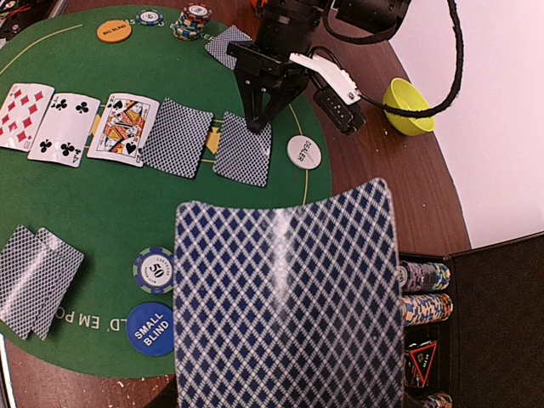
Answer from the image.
As for point [466, 70] and point [319, 64], the farther away is point [466, 70].
As for point [224, 82] and point [31, 120], the farther away is point [224, 82].
As for point [352, 246] and point [483, 45], the farther away is point [483, 45].
Measured point to point, point [121, 224] and point [319, 64] are 238 millimeters apart.
